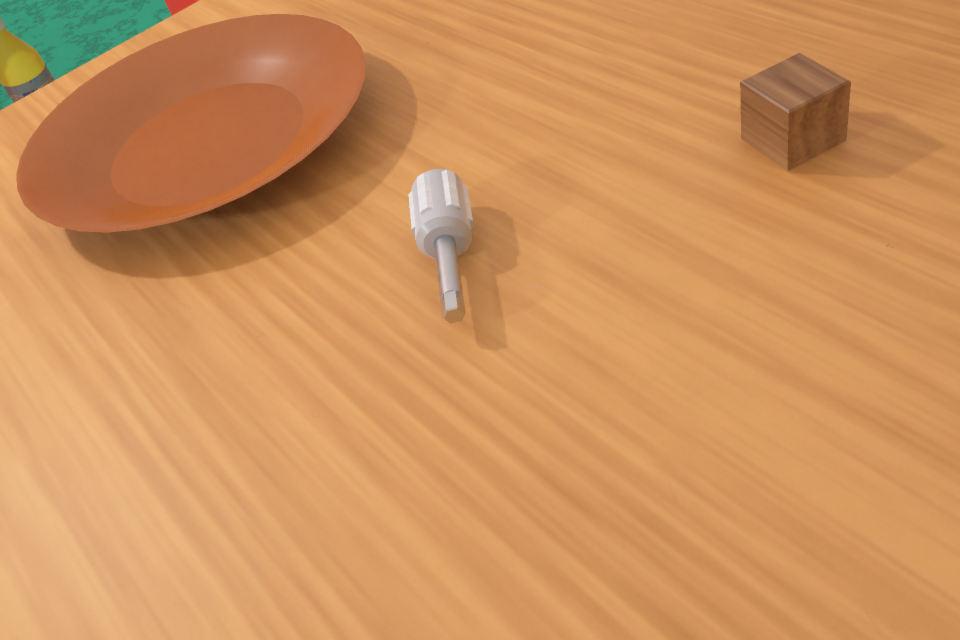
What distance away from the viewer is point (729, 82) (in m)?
0.454

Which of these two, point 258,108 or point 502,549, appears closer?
point 502,549

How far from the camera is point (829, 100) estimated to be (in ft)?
1.263

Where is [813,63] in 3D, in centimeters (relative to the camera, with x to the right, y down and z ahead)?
(14.3, -11.0, 39.7)

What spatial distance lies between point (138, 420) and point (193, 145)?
19.3cm

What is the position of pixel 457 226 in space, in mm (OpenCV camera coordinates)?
(-10, -40, 392)

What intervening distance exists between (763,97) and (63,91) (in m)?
0.451

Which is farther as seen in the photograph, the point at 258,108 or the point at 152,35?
the point at 152,35

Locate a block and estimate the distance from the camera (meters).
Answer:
(794,110), 0.379 meters

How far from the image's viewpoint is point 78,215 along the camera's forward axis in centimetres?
46.6

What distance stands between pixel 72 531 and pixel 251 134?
9.62 inches

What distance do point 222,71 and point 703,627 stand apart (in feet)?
1.427

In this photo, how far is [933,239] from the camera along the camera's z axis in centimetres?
35.6

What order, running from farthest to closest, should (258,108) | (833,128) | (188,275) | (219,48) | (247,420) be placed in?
(219,48) > (258,108) > (188,275) > (833,128) > (247,420)

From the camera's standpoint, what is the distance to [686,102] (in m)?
0.451

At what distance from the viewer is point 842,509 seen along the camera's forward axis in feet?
0.946

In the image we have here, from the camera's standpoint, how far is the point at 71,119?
1.756ft

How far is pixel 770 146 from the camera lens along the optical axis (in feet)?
1.320
